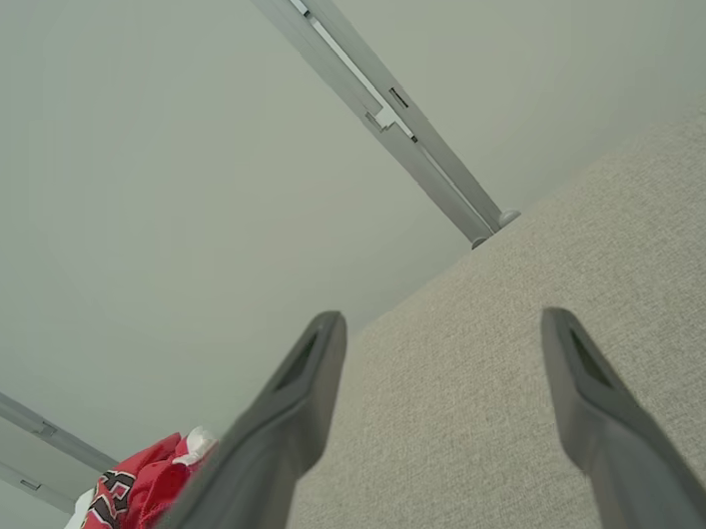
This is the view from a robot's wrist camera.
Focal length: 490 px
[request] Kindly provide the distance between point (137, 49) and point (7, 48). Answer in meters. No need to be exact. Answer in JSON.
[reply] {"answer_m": 0.17}
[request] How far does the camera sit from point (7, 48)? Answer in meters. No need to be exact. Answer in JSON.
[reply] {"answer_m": 0.68}
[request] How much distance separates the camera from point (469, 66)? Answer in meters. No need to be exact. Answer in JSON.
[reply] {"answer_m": 0.61}
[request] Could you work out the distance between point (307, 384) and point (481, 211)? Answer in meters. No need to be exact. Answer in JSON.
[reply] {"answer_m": 0.65}
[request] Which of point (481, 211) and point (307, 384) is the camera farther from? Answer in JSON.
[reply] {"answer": "point (481, 211)"}
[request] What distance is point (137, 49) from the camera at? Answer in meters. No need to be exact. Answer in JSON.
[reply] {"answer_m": 0.66}
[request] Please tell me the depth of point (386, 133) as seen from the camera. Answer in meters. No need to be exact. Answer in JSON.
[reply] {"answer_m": 0.67}
